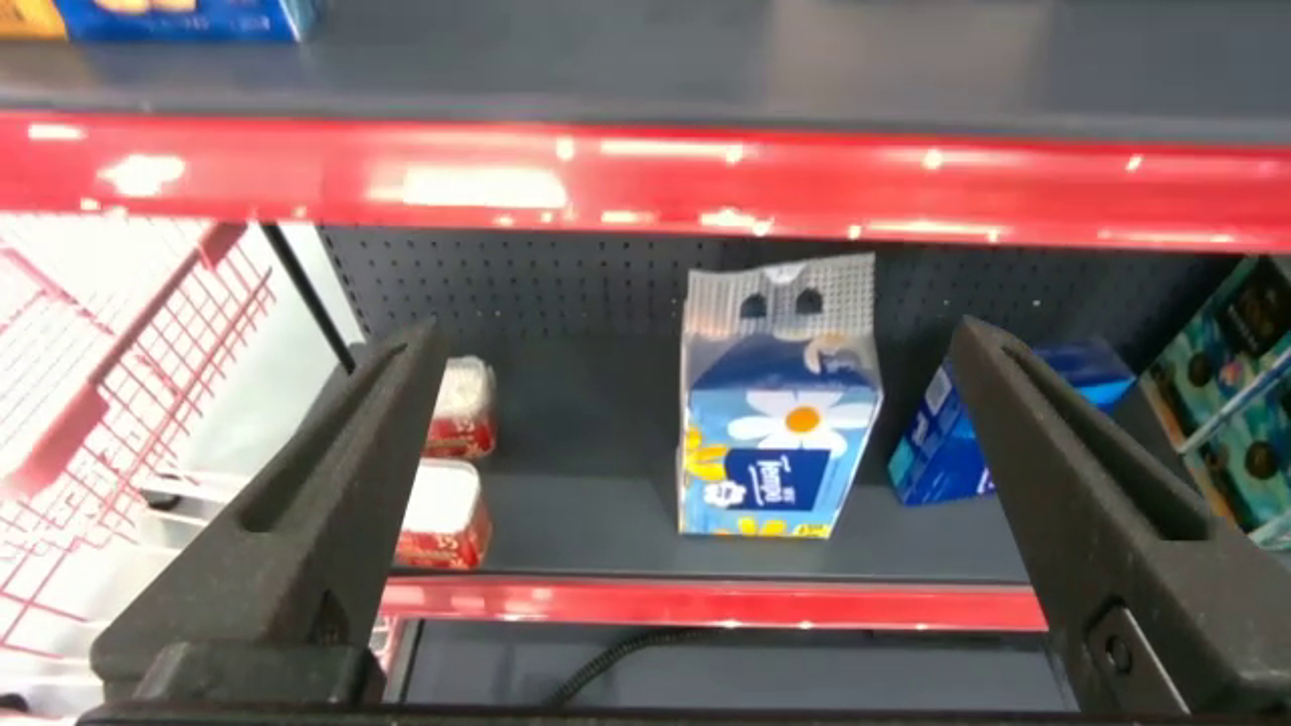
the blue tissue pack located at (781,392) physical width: 13.5 centimeters.
